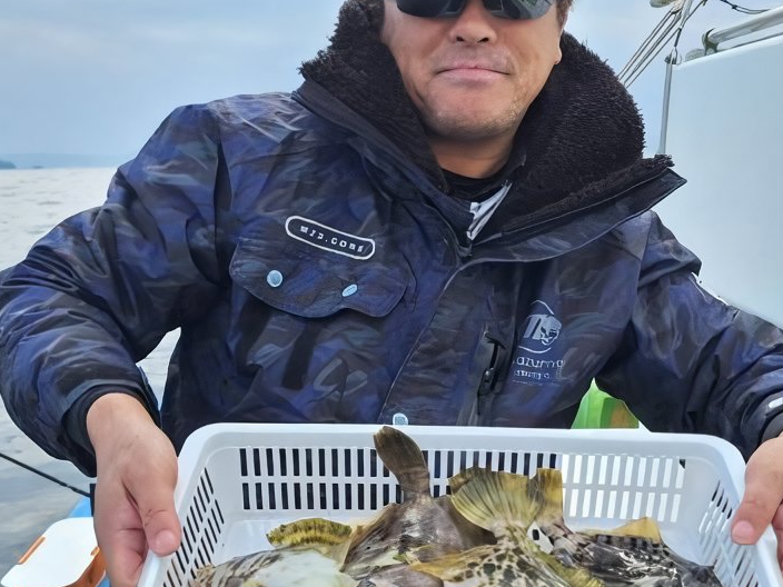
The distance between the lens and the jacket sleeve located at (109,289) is 0.936 m.
